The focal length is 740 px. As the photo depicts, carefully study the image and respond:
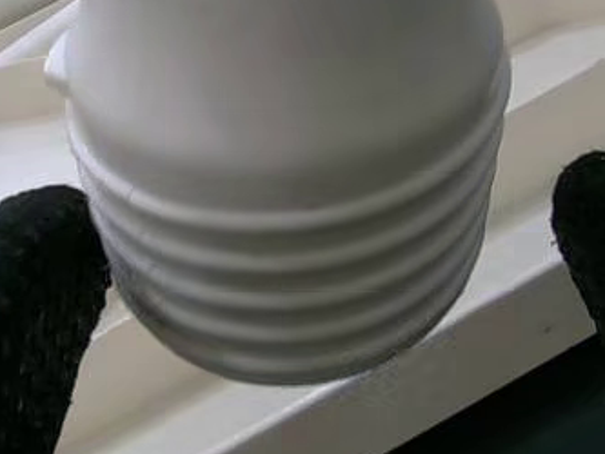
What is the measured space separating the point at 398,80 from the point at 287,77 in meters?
0.010

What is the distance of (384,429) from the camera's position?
0.173m

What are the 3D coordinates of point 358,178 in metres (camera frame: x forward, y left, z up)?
(0.066, -0.005, 0.004)

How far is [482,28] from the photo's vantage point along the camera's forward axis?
0.071 m

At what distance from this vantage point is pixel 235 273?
2.81 inches

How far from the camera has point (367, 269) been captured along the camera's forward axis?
72 millimetres

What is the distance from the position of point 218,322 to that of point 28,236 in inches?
0.92

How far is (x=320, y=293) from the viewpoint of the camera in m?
0.073

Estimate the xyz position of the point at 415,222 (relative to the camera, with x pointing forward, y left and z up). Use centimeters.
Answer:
(7.2, -1.1, 0.0)

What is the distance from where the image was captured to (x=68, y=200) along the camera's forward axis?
89 millimetres

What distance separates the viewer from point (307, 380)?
82mm

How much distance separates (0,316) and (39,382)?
0.010m

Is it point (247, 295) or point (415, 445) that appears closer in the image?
point (247, 295)

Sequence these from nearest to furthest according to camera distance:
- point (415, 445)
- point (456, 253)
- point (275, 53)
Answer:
point (275, 53)
point (456, 253)
point (415, 445)

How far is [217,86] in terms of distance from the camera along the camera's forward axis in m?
0.063

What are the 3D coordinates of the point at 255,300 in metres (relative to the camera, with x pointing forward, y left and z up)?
(0.073, 0.005, -0.007)

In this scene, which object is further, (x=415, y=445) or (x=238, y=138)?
(x=415, y=445)

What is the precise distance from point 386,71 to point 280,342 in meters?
0.030

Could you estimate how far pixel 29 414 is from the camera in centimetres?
7.6

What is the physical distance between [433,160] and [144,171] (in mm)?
27

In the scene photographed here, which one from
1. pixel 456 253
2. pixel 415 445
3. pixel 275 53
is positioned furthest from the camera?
pixel 415 445
